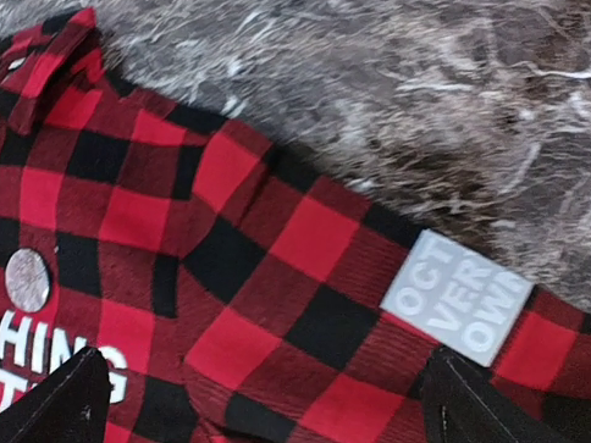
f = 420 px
<question>To make space for a caption beside the pale grey disc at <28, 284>, away from the white tag at <449, 291>, should the image be padded on the left or right edge?</question>
<answer>left</answer>
<question>Turn the picture a quarter turn counterclockwise: would the white tag at <449, 291> be above or below the pale grey disc?</question>
<answer>above</answer>
